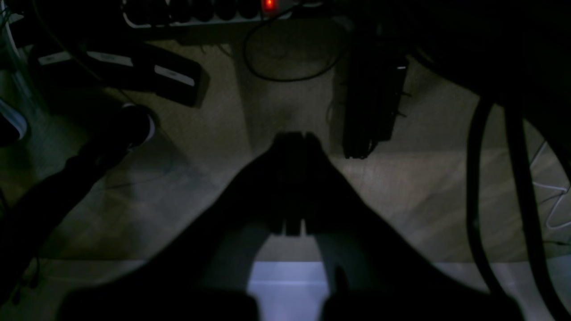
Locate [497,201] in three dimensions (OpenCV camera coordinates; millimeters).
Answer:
(688, 127, 798)

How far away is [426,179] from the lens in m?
0.749

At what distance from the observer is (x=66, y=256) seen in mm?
1085

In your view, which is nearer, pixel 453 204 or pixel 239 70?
pixel 239 70

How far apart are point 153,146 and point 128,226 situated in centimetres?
43.7

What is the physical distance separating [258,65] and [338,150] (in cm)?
30.4

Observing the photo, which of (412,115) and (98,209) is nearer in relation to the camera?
(412,115)

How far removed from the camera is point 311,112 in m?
0.605

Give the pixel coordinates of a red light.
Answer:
[268, 6]

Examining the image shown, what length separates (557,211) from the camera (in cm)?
83.8

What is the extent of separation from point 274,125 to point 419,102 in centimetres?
36.6

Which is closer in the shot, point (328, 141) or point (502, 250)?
point (328, 141)

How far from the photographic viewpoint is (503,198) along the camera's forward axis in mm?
788

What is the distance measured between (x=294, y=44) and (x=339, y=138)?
261mm

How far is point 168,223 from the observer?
897mm

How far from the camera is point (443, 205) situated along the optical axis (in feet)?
2.671

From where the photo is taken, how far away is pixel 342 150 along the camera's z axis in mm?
672

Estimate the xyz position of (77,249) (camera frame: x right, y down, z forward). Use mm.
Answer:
(-934, 381, 1048)
